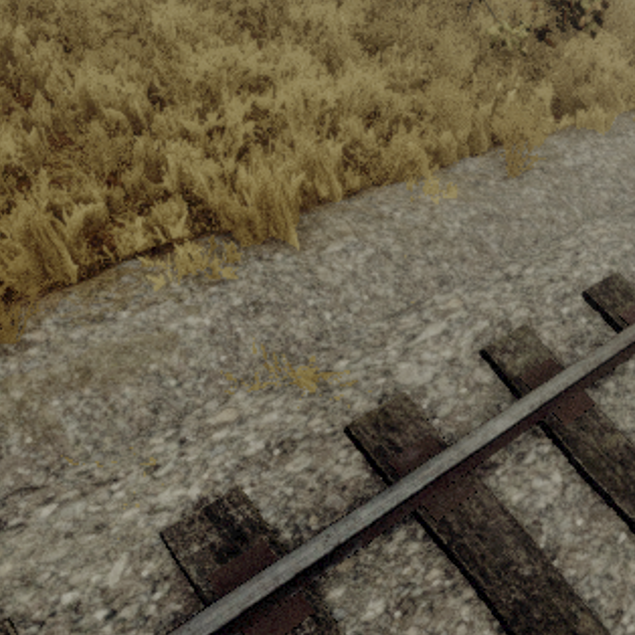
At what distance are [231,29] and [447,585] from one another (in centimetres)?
503

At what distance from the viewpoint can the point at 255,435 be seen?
330cm

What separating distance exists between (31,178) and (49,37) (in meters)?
1.69

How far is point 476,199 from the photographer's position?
197 inches

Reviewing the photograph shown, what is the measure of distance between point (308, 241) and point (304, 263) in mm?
239

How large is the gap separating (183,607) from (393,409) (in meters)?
1.39

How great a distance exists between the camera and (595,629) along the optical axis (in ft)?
9.14

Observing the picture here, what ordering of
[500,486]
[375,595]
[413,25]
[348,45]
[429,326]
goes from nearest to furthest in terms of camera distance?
[375,595]
[500,486]
[429,326]
[348,45]
[413,25]

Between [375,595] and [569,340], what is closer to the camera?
[375,595]

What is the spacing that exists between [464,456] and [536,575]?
0.69 m

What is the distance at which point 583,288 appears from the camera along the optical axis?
436 cm

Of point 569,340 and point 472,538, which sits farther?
point 569,340

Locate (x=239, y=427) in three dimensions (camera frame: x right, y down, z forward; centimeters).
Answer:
(-37, 57, 333)

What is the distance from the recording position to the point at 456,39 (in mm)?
6648

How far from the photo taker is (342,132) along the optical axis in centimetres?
550

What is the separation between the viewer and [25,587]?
2.72m

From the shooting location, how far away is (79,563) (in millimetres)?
2801

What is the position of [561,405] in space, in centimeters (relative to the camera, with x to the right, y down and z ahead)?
(143, 52, 357)

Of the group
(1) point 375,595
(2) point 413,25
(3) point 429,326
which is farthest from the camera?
(2) point 413,25

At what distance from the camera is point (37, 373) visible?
3.52m

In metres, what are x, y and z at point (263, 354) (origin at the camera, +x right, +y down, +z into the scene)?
(-0.27, 0.22, 3.68)

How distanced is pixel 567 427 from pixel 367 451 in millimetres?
1214

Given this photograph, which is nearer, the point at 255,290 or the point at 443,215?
the point at 255,290
